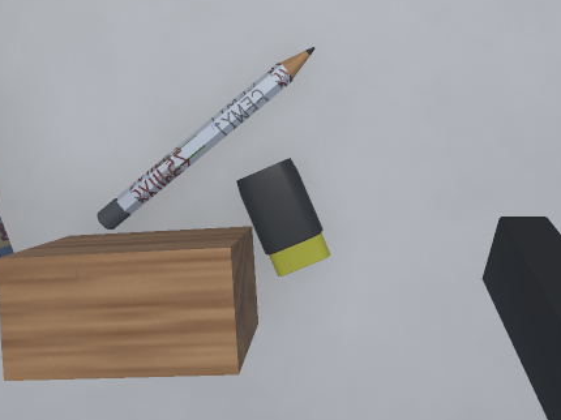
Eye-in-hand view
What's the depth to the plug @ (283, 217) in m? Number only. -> 0.209
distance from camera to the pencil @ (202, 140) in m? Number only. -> 0.212
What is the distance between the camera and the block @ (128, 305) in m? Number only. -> 0.176
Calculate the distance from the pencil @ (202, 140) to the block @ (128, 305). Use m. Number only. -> 0.072
